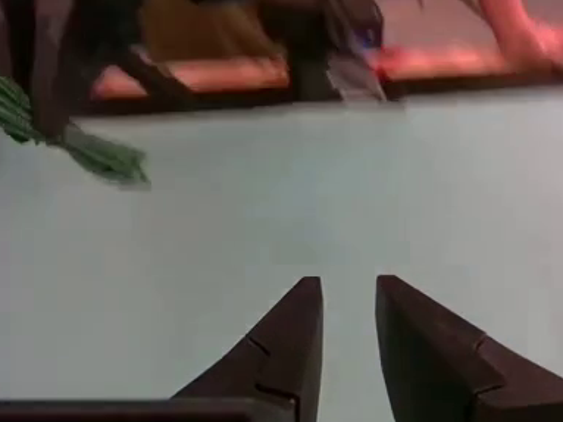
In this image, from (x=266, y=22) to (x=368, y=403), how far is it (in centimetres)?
40.7

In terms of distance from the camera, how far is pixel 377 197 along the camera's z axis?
0.429 meters

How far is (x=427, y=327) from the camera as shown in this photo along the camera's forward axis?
76 mm

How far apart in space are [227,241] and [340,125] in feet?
0.684

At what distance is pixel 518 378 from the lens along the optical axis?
0.060 m

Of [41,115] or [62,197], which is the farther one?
[62,197]

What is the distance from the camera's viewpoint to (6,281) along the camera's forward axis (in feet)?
1.250

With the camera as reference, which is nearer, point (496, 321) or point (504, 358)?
point (504, 358)

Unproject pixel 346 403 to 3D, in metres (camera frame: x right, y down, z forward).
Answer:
(0.039, 0.115, 0.280)

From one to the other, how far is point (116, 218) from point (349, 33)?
1.006 feet

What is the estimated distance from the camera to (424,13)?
3.314m

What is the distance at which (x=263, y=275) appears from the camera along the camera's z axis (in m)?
0.366

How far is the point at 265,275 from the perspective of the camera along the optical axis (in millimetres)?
366

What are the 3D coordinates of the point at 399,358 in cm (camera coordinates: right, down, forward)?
(2.2, 2.7, 8.6)

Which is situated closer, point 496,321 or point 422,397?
point 422,397

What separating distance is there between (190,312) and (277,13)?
320 mm

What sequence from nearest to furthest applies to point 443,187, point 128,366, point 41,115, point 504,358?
point 504,358
point 41,115
point 128,366
point 443,187

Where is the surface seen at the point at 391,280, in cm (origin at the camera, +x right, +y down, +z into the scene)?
(2.4, 1.5, 10.2)

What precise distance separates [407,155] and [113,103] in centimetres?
35.5

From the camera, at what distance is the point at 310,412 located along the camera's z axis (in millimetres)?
75

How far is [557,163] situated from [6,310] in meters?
0.494

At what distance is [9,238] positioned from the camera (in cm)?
42.0

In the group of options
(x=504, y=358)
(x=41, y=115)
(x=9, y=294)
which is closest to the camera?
(x=504, y=358)
